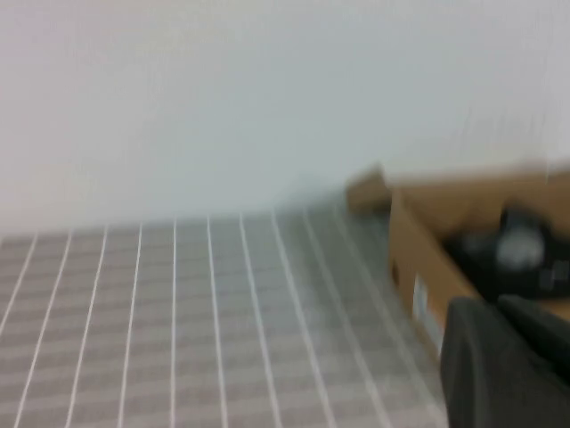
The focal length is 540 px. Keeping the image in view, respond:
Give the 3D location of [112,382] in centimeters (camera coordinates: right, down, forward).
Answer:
(-17.2, 16.4, 55.1)

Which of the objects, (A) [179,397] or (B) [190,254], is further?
(B) [190,254]

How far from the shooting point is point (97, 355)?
1.915ft

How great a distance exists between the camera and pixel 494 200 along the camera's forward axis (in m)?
0.632

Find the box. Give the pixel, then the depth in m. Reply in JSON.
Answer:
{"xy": [419, 254], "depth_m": 0.563}

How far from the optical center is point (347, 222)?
0.793m

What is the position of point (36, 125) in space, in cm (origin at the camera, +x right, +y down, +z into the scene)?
(-31.3, -12.2, 69.1)

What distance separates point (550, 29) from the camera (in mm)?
705

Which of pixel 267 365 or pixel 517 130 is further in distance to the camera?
pixel 517 130

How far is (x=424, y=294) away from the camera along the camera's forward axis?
0.559 metres

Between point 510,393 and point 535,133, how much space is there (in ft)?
2.687

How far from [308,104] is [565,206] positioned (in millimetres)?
340

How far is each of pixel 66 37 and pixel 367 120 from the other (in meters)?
0.395

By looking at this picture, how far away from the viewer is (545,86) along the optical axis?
0.753 m

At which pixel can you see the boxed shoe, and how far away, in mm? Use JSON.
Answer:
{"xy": [512, 251], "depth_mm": 553}

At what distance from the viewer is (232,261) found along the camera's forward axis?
72.1cm

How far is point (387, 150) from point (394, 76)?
0.363 feet

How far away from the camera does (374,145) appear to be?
0.772 metres

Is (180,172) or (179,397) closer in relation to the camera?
(179,397)
